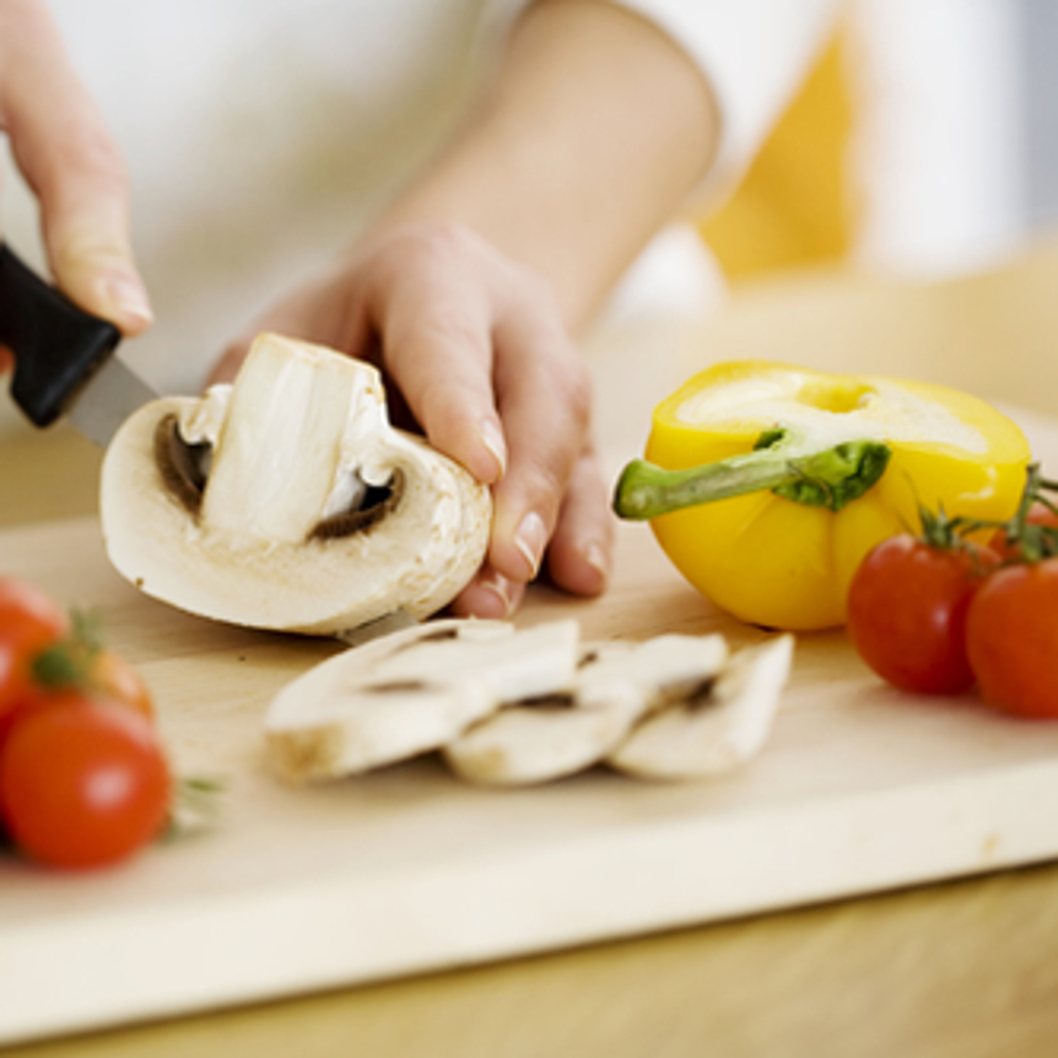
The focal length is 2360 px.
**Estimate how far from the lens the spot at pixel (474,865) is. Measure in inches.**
Roughly 17 in.

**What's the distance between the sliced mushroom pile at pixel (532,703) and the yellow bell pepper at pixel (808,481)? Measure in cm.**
11 cm

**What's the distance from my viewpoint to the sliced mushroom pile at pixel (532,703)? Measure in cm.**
Around 47 cm.

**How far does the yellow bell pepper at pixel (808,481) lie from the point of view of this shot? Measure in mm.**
About 541 mm from the camera.

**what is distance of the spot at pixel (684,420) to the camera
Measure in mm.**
The depth is 565 mm.

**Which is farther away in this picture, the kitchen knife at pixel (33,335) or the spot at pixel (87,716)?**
The farther one is the kitchen knife at pixel (33,335).

